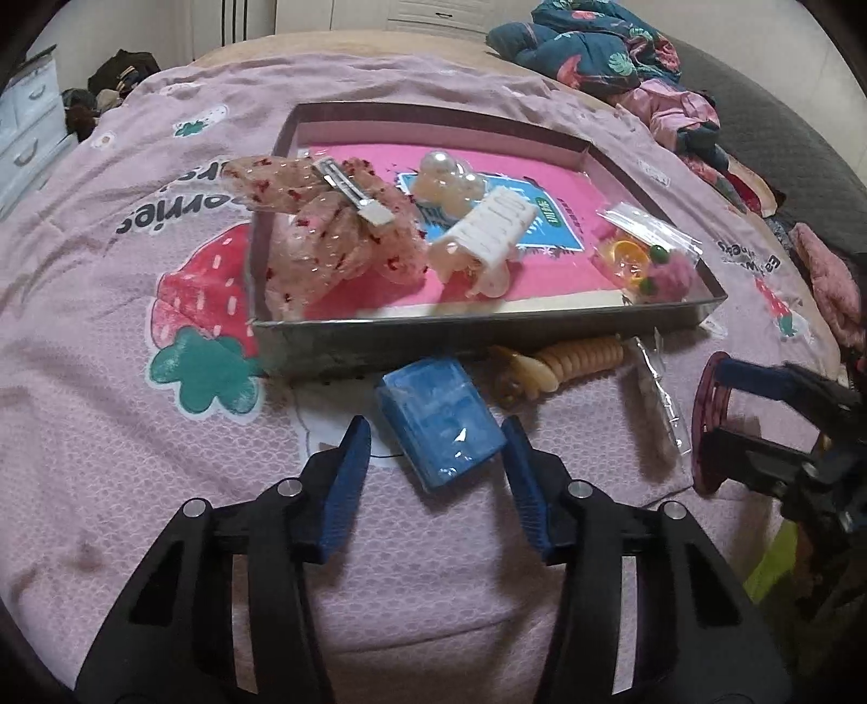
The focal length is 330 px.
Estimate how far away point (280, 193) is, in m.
0.118
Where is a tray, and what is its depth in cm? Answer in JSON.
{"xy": [542, 320], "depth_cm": 12.4}
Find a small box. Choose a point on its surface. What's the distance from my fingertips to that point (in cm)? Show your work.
Where the fingertips would meet: pixel (432, 432), depth ≈ 13.1 cm
Small box: pixel (439, 417), depth ≈ 10.9 cm
Forward = object depth - fingertip depth = 10.9 - 13.1 = -2.2 cm
Right of the fingertips ≈ 0.2 cm
Down from the fingertips ≈ -1.1 cm
Straight-line distance = sqrt(forward^2 + right^2 + down^2) = sqrt((-2.2)^2 + 0.2^2 + (-1.1)^2) = 2.5 cm
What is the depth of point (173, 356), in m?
0.114
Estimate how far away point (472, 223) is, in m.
0.140
